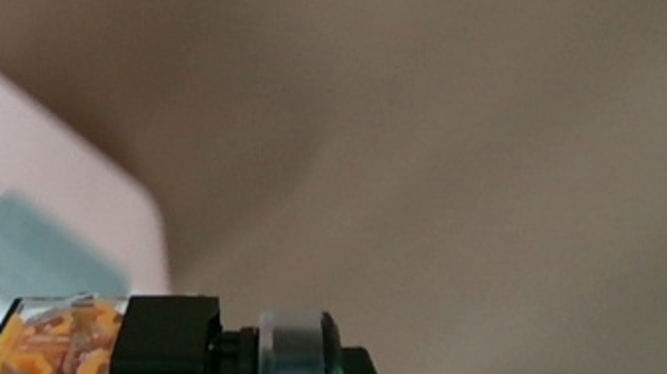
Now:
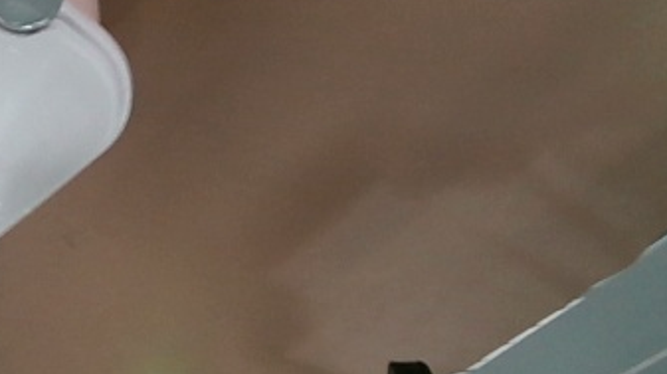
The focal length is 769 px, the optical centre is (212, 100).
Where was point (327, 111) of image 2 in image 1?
[439, 356]
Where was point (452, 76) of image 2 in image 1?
[592, 311]
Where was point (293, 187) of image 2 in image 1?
out of view
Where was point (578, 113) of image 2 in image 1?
out of view
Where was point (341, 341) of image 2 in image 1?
out of view
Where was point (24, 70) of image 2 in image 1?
out of view
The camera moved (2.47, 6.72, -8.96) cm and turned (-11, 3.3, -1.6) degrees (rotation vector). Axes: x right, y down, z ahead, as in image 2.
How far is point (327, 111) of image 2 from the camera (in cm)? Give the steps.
Match in image 1: (439, 356)
Lens distortion: small
Corrected for the turn = (439, 356) rotated by (11, -3.3, 1.6) degrees = (378, 203)
Parallax in y = 203 - 111 = 92 px
Pixels from centre = 203 - 100 = 103 px
Depth = (focal length * move down - pixels from centre * move ahead) / parallax = (769 * 6.72 - 103 * (-8.96)) / 92 = (5167.68 - (-922.88)) / 92 = 6090.56 / 92 = 66.2 cm
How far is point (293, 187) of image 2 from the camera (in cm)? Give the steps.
Match in image 1: out of view, so can't triangulate
Depth: about 70.3 cm
